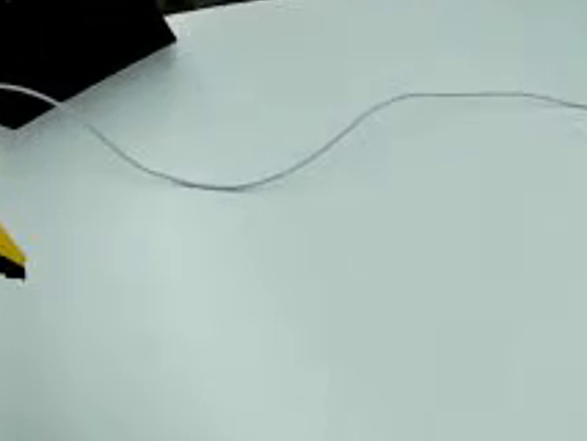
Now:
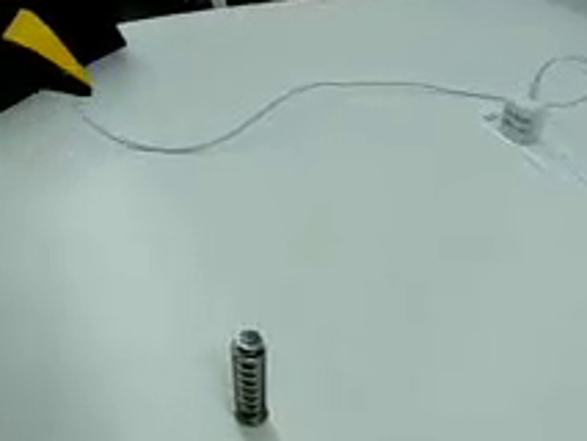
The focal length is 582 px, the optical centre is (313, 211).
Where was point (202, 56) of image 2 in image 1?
[270, 57]
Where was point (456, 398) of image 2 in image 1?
out of view
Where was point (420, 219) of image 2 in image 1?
[552, 299]
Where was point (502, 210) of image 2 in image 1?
out of view
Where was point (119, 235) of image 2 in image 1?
[146, 320]
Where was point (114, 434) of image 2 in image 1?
out of view
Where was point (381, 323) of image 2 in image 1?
out of view
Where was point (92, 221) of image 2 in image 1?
[112, 296]
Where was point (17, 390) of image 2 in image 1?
out of view
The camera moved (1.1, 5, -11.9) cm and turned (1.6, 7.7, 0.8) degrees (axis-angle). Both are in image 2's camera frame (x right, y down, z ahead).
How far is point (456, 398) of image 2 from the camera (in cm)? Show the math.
In image 1: out of view, so can't triangulate
Depth by eye ≈ 29.7 cm
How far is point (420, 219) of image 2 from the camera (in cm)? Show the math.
In image 1: (552, 299)
Lens distortion: too large to triangulate
Depth by eye ≈ 43.3 cm
